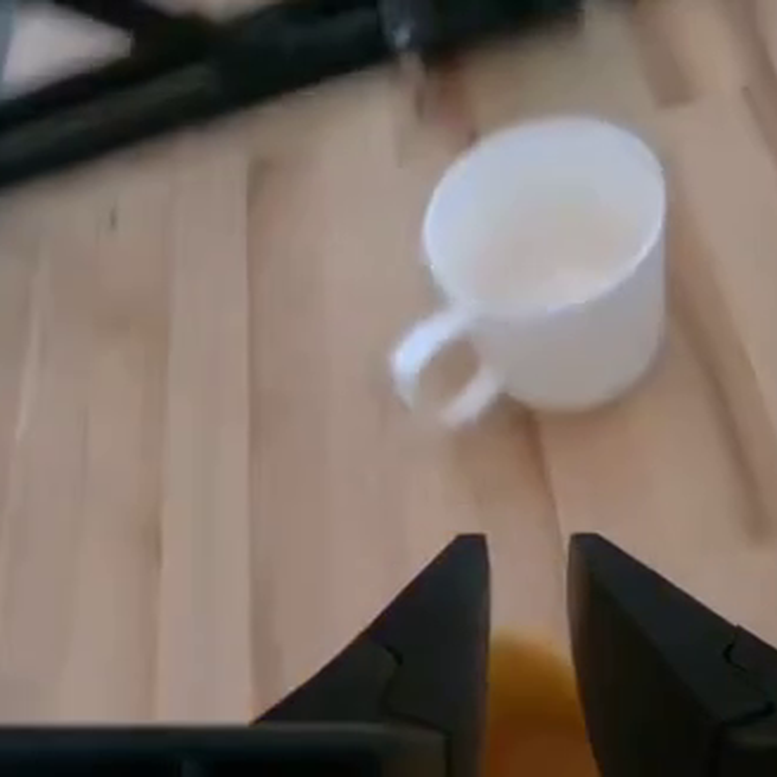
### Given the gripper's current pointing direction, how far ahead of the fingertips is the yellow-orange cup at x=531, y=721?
14 cm.

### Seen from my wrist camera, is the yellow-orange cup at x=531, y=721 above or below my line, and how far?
Down 15 cm.

